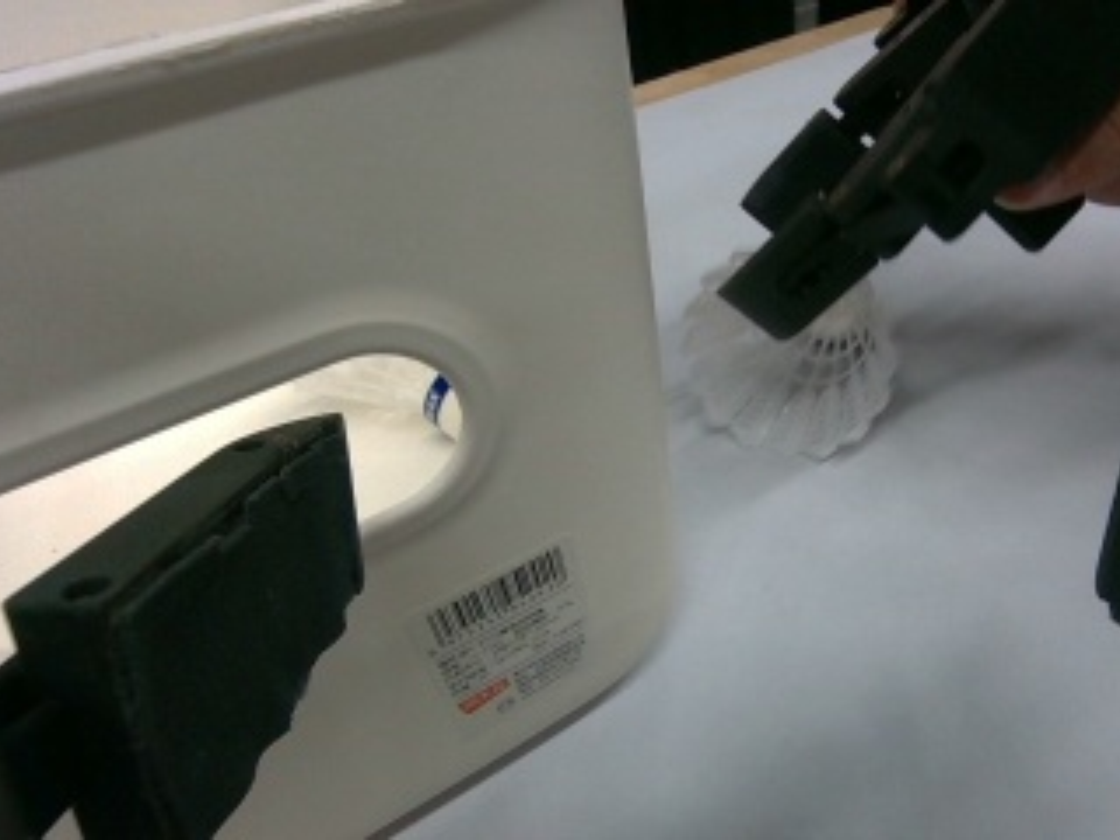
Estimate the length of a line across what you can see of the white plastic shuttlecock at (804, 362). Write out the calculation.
Real size ≈ 7.4 cm
Edges: (688, 339), (891, 380)
Apparent size = √((891 − 688)² + (380 − 339)²) = 207 px
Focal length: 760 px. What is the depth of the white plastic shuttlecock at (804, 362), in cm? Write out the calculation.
Depth = focal length × real size ÷ apparent size = 760 × 7.4 ÷ 207 = 27.2 cm
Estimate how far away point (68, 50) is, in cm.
25.2
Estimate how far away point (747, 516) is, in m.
0.217
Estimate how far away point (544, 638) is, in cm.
14.4
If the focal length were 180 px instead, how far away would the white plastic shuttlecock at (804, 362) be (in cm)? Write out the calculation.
Depth = focal length × real size ÷ apparent size = 180 × 7.4 ÷ 207 = 6.4 cm
